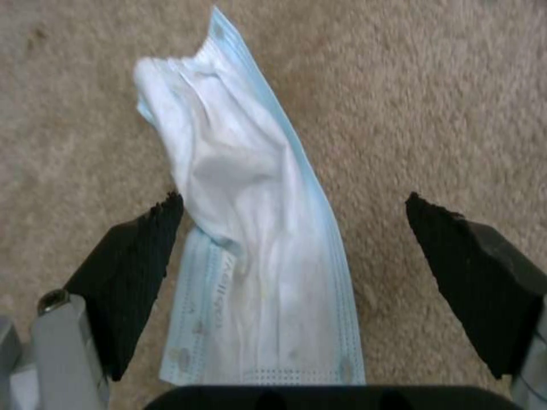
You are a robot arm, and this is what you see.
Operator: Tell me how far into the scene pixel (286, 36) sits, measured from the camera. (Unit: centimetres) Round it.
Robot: Around 17 centimetres
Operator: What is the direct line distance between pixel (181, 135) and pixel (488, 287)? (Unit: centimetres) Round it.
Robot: Around 13 centimetres
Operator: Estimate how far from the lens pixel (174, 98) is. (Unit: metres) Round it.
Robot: Around 0.14 metres
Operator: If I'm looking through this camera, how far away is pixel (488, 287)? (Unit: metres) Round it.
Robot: Around 0.08 metres
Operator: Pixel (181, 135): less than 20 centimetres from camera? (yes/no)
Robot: Yes
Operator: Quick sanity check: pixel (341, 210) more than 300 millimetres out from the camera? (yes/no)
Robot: No
